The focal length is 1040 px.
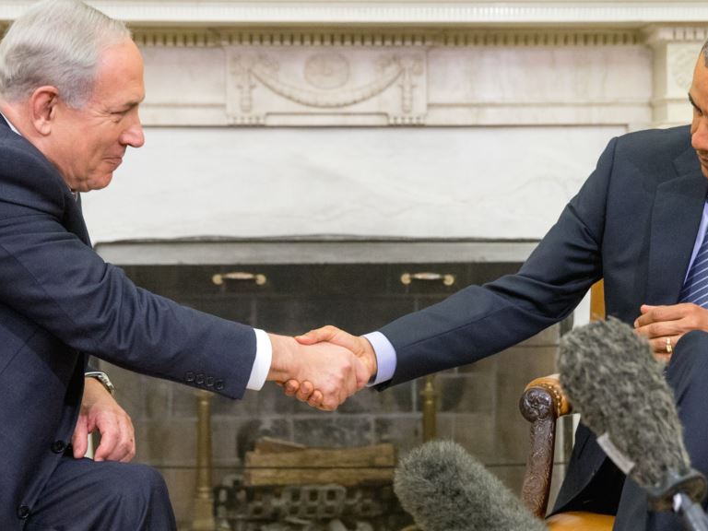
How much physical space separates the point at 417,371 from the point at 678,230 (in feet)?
1.88

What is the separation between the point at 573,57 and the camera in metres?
3.61

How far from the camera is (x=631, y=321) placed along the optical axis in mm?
2000

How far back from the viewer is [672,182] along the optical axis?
6.63 feet

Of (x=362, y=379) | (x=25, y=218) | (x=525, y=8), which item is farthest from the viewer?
(x=525, y=8)

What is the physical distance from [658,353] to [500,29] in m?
2.05

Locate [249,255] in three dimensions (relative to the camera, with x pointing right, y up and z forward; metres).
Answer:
(-0.35, 0.03, 3.51)

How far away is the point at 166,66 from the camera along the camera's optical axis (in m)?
3.58

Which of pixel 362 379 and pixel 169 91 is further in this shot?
pixel 169 91

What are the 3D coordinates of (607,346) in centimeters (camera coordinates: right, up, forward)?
(17, -5, 70)

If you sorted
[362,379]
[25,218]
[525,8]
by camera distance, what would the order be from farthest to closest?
[525,8] → [362,379] → [25,218]

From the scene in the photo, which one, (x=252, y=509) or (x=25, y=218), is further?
(x=252, y=509)

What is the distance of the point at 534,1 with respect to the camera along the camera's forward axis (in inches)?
134

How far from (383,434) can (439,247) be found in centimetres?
68

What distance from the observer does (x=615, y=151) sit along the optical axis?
6.95ft

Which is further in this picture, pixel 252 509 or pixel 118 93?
pixel 252 509

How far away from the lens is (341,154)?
362cm

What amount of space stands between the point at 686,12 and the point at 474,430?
1.60m

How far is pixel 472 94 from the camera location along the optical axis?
11.8 ft

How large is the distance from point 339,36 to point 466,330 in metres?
1.76

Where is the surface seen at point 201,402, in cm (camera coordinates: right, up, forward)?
(-52, -46, 354)

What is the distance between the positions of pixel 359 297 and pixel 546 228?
0.70 m

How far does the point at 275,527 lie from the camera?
3544 millimetres
